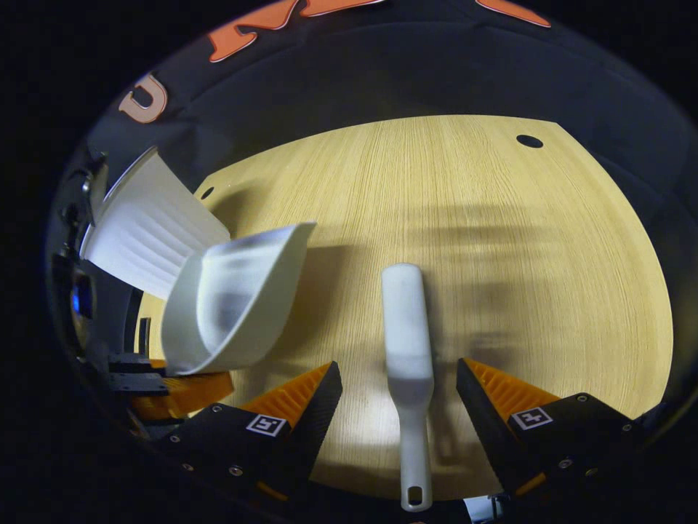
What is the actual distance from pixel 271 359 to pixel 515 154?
0.41m

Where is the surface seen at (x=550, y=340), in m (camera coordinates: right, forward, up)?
(0.156, 0.128, -0.067)

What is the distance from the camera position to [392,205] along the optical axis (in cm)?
25.3

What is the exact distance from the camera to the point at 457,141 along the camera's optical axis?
0.948 feet

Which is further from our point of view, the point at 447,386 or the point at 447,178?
the point at 447,178

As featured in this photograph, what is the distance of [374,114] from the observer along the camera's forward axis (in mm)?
391

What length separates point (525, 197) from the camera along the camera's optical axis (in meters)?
0.20

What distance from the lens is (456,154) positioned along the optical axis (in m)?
0.27

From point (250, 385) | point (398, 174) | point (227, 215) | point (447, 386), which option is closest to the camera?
point (447, 386)

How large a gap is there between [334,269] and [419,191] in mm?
135

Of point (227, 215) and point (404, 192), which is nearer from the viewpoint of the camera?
point (404, 192)

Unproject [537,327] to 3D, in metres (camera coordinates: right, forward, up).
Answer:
(0.147, 0.139, -0.055)

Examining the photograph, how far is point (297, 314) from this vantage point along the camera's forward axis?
0.741 ft

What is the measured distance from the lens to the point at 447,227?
21.5cm

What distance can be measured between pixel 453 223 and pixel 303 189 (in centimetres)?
21.5

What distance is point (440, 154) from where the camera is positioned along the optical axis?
28.1 cm

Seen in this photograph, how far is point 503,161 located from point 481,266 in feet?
0.61

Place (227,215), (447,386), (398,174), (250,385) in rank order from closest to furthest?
1. (447,386)
2. (250,385)
3. (398,174)
4. (227,215)

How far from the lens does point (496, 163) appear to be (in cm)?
24.2

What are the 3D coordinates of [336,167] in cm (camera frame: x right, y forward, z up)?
(-2.2, 33.3, 15.9)

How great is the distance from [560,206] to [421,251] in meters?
0.18

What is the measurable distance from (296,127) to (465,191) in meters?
0.41

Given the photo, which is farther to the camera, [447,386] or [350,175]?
[350,175]
